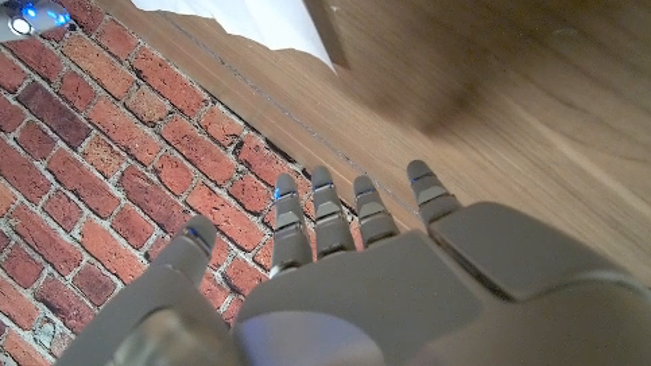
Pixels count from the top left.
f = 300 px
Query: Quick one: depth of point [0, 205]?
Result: 56.5 cm.
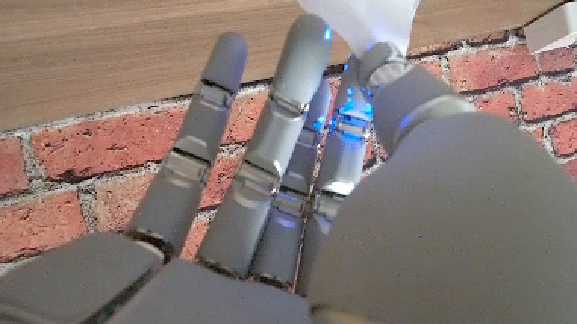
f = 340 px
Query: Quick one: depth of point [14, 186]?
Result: 38.5 cm.
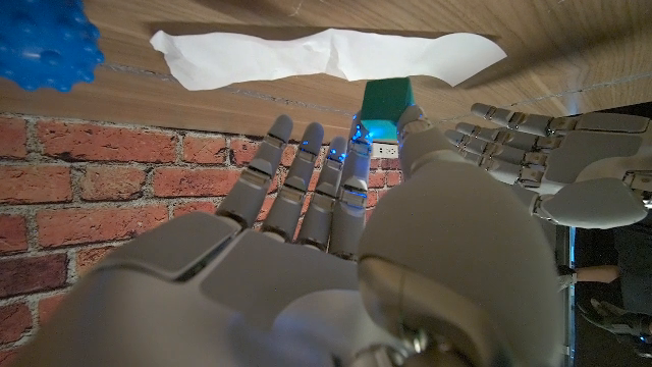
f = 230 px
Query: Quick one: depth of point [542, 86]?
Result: 33.1 cm.
